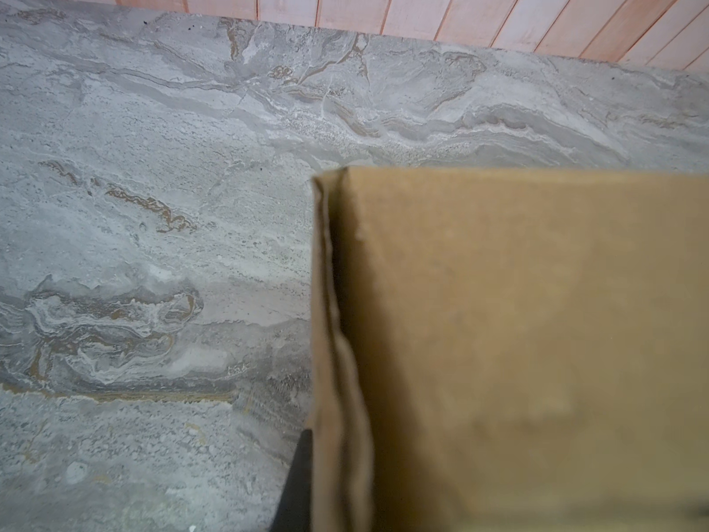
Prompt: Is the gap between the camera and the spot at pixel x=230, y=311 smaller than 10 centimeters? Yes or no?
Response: No

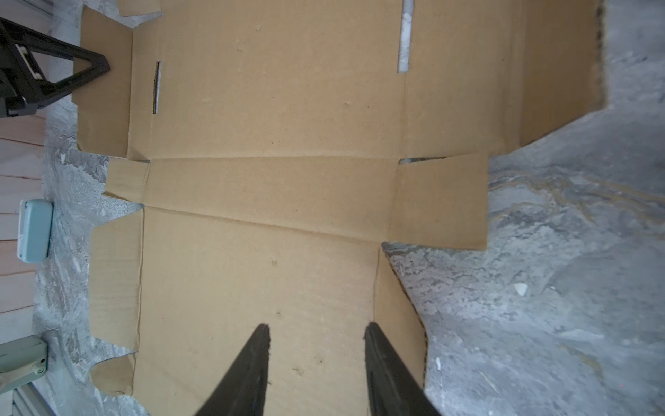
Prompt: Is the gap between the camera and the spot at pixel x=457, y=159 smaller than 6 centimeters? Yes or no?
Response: No

